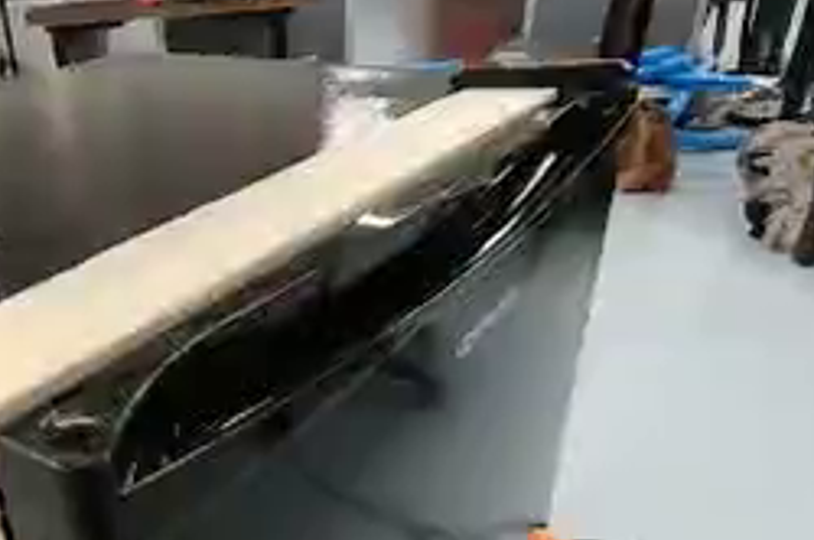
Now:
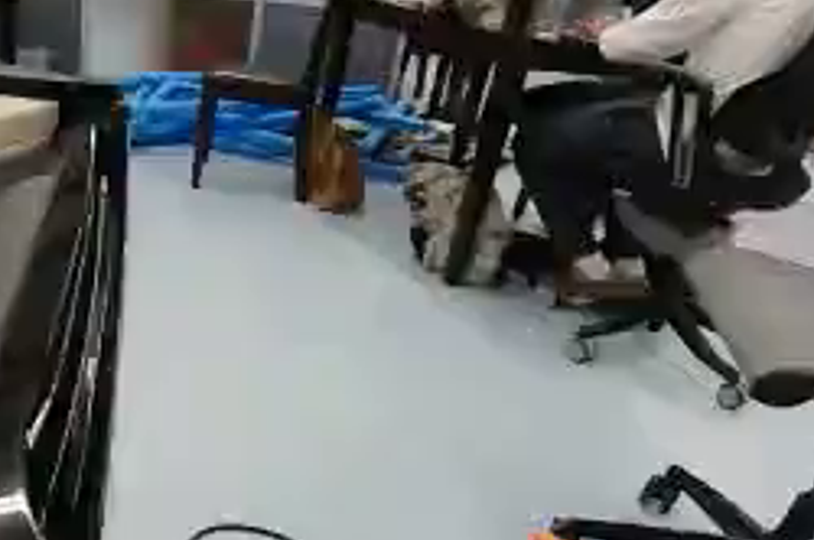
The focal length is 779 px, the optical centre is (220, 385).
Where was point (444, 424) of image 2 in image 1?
out of view
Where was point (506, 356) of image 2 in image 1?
out of view
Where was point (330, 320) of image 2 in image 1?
[659, 312]
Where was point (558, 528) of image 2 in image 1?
out of view
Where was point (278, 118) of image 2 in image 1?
hidden
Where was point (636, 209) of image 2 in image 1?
out of view
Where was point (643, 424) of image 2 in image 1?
out of view
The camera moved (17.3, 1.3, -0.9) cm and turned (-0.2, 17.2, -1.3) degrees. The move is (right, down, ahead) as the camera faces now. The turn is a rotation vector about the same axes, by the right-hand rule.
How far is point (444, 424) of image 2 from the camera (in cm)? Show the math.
Same point in image 1: out of view, so can't triangulate
Depth by eye ≈ 181.3 cm
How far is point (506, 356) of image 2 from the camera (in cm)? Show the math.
Same point in image 1: out of view, so can't triangulate
Depth by eye ≈ 215.6 cm
